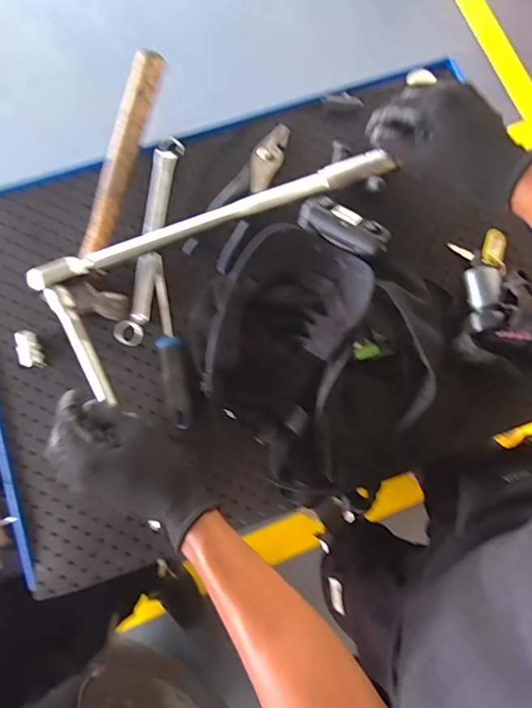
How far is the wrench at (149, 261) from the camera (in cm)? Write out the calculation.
Edge pixels: (180, 142), (134, 346)
Real size across the view ≈ 25.0 cm
Size in the image = sqrt((180 - 134)^2 + (346 - 142)^2) = 209 px
Focal length ≈ 460 px
Distance from the camera = focal length * real size / size in the image = 460 * 25.0 / 209 = 55.0 cm
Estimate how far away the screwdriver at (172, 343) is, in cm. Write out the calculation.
Edge pixels: (159, 264), (182, 430)
Real size across the view ≈ 19.0 cm
Size in the image = sqrt((182 - 159)^2 + (430 - 264)^2) = 168 px
Distance from the camera = focal length * real size / size in the image = 460 * 19.0 / 168 = 52.0 cm
